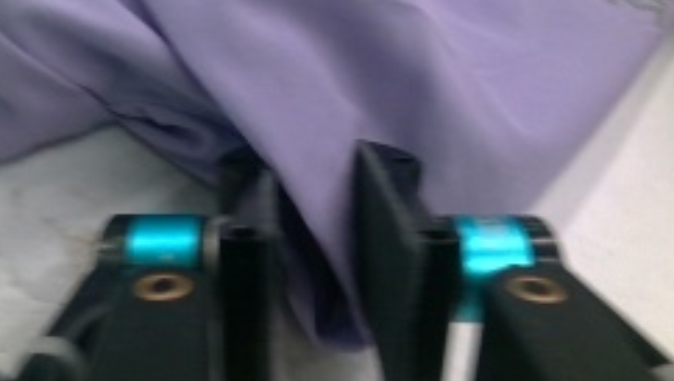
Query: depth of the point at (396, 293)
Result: The camera sees the point at (396, 293) at a depth of 3.1 in.
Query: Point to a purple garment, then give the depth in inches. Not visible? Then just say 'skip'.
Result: (341, 9), 3.8 in
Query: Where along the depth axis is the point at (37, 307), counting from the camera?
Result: The point at (37, 307) appears at a camera distance of 3.5 in.
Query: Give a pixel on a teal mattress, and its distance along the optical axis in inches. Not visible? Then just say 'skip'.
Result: skip
